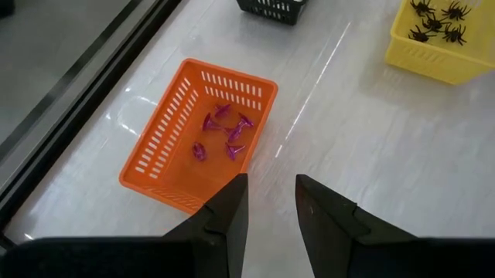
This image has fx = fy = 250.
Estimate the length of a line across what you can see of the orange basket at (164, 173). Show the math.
True span: about 15.0 cm
Edges: (169, 204), (227, 70)
Apparent span = sqrt((227 - 169)^2 + (204 - 70)^2) = 146 px
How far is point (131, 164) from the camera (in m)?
0.25
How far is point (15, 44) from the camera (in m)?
1.62
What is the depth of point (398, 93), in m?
0.30
